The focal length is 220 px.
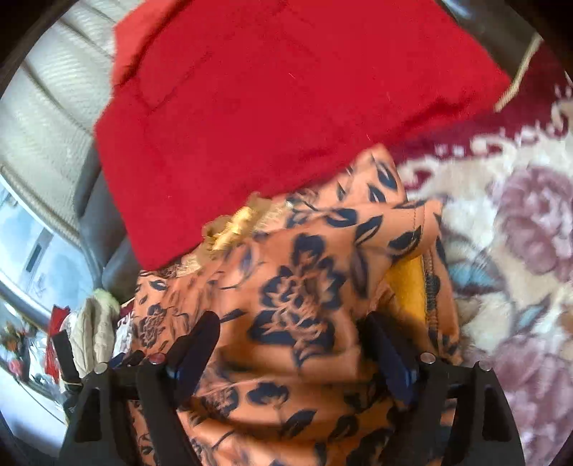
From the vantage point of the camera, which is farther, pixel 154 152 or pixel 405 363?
pixel 154 152

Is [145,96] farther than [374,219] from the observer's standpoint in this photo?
Yes

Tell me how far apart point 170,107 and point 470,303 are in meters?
0.548

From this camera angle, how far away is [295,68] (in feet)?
0.828

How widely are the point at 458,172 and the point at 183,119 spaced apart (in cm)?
45.2

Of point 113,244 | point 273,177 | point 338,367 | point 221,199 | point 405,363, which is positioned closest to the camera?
point 405,363

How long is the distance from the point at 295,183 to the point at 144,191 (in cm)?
36.2

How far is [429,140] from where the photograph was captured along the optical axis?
18.9 cm

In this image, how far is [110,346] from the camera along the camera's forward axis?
1.559ft

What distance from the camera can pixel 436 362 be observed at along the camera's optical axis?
61 mm

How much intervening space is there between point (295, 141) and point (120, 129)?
1.599 ft

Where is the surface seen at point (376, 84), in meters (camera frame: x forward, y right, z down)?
(0.226, 0.122, -0.237)

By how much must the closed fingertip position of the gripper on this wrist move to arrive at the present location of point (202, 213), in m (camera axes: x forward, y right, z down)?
(0.267, -0.169, -0.113)

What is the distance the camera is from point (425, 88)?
0.658ft

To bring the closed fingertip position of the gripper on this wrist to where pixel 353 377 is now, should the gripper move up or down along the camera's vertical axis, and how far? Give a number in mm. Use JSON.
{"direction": "down", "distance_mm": 20}

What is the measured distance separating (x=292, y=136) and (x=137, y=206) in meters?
0.403

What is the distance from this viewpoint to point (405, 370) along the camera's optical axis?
61mm

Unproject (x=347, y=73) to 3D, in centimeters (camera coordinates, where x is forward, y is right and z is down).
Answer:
(23.3, 8.3, -26.0)

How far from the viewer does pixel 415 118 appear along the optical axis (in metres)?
0.223

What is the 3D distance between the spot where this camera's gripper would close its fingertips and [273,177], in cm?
25.3

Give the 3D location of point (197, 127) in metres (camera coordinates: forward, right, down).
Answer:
(0.338, -0.172, -0.234)

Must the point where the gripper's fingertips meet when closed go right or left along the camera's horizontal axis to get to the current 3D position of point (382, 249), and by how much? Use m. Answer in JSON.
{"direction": "right", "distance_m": 0.046}

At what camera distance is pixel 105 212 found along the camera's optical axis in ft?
1.713

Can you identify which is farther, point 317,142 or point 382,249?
point 317,142

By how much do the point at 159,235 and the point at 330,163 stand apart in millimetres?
398

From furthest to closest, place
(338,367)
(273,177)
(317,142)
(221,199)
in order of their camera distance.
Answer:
1. (221,199)
2. (273,177)
3. (317,142)
4. (338,367)

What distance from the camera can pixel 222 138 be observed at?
331 millimetres
